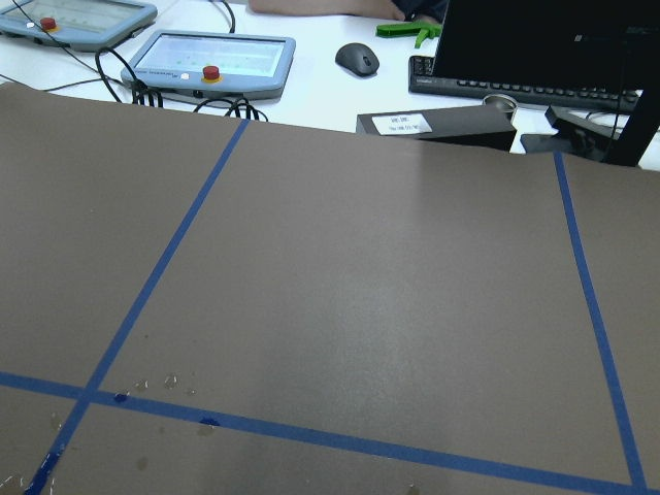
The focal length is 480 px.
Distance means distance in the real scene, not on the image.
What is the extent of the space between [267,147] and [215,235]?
0.515 ft

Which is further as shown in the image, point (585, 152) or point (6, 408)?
point (585, 152)

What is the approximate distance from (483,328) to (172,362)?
0.849 ft

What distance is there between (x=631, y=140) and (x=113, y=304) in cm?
65.1

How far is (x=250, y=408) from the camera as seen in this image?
35.2 cm

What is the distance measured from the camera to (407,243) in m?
0.476

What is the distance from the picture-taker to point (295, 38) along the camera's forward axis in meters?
1.045

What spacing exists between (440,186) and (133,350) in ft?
1.179

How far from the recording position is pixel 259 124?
2.020 ft

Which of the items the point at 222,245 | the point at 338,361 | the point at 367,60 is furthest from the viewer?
the point at 367,60

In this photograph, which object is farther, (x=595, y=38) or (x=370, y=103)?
(x=370, y=103)

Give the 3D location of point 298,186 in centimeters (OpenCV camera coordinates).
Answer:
(-3.5, -6.7, 53.3)

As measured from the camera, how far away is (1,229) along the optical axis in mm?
469

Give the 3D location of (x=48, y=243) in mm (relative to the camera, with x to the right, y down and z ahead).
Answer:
(-271, -2, 458)

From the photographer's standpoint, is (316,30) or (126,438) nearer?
(126,438)

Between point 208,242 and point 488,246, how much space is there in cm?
27.8

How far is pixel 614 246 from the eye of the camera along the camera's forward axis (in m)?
0.483

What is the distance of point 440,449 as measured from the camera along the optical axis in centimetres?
33.7

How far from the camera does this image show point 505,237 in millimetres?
487

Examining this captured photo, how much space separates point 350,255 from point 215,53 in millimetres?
641

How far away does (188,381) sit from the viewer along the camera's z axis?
366 millimetres

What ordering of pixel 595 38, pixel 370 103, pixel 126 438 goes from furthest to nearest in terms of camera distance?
pixel 370 103 → pixel 595 38 → pixel 126 438

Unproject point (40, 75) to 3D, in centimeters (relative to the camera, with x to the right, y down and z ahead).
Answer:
(-54.2, -31.9, 88.7)
